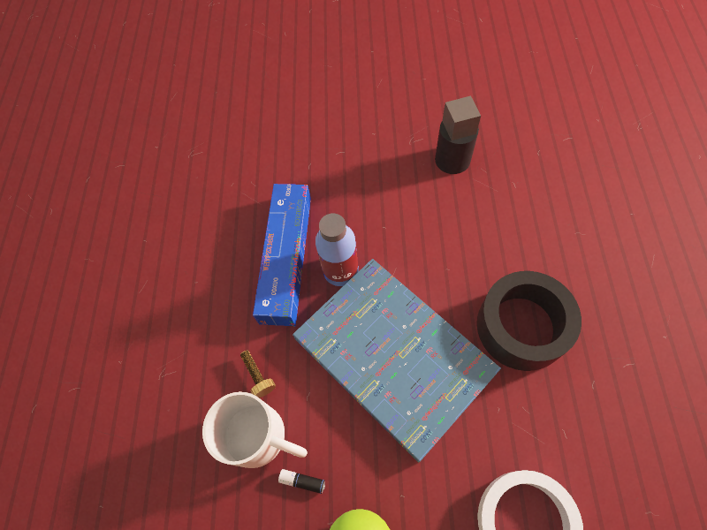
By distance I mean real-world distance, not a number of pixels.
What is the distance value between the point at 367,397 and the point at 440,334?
0.116m

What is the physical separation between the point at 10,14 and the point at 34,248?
528mm

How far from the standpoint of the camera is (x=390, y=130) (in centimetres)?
75.7

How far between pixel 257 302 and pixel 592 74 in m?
0.631

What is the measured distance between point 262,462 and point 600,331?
431mm

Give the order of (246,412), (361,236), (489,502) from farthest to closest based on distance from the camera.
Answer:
(361,236) → (246,412) → (489,502)

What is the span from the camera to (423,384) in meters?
0.571

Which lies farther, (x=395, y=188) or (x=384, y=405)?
(x=395, y=188)

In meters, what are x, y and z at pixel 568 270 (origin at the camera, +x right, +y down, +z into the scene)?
(0.281, 0.007, 0.644)

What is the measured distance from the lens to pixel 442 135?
66.2 cm

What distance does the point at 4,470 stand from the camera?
1.893 feet

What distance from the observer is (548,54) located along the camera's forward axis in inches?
31.69

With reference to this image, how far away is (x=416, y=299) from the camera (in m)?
0.615

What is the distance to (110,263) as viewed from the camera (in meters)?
0.685

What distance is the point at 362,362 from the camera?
1.921 feet

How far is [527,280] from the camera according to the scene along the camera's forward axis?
590 mm

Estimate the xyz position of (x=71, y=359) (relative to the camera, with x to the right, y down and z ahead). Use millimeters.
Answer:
(-360, 120, 630)

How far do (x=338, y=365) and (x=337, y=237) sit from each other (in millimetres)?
155

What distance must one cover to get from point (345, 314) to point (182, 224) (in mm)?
280

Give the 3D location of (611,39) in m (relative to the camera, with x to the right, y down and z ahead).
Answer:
(0.423, -0.371, 0.811)

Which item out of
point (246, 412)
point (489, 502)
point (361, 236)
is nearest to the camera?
point (489, 502)

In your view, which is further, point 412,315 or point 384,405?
point 412,315

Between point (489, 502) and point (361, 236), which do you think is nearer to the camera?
point (489, 502)
